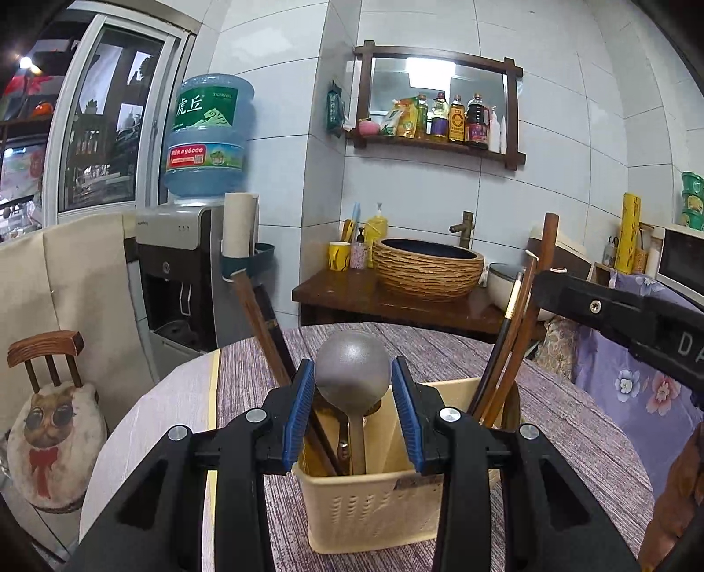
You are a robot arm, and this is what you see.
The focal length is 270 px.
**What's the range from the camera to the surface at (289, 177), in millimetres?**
759 mm

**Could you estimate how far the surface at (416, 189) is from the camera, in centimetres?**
105 cm

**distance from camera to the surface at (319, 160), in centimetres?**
82 cm

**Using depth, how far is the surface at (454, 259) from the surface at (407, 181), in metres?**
0.51 m

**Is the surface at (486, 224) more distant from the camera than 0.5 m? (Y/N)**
Y

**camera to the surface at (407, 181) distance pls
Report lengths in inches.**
41 in

